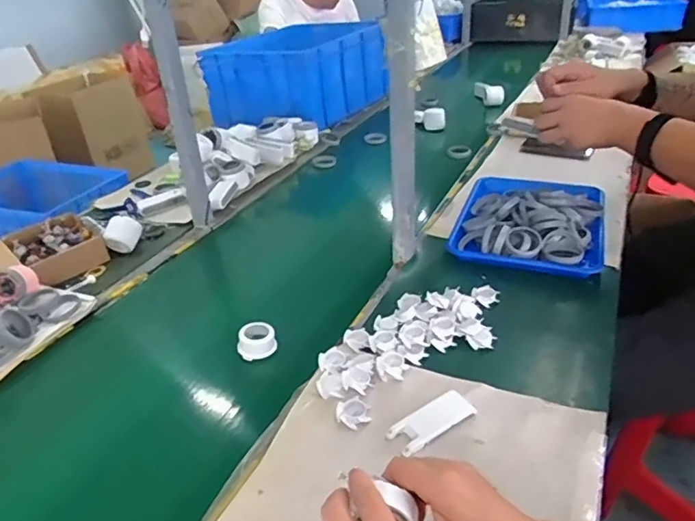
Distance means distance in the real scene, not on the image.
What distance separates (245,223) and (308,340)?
30.0cm

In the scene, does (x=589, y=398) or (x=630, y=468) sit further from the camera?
(x=630, y=468)

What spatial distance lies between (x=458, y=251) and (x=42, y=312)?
0.669 m

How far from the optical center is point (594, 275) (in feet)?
2.824

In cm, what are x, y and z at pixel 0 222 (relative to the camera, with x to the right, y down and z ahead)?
(-140.3, -15.3, 222.3)

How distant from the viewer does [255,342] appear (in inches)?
29.61

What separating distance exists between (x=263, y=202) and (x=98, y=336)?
51.4 centimetres

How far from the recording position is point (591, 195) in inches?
41.12

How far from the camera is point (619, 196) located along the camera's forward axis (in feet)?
3.693

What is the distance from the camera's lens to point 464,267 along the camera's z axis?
890 mm

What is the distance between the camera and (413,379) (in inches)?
27.34

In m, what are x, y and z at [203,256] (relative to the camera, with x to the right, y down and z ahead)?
(-0.289, -0.009, 1.106)

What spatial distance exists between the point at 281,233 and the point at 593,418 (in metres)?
0.853

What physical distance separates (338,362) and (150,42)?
62.0cm

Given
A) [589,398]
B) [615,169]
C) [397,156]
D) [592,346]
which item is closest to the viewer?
[589,398]

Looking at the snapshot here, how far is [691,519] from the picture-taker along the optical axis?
1077mm

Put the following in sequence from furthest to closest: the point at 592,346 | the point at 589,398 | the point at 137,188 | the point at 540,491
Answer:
the point at 137,188, the point at 592,346, the point at 589,398, the point at 540,491

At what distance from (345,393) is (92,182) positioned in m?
2.062

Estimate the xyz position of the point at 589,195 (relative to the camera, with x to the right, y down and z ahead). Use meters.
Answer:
(0.458, -0.122, 1.039)

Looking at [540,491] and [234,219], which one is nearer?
[540,491]

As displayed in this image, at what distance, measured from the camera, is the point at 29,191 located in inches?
92.87

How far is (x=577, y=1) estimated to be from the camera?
8.134 ft
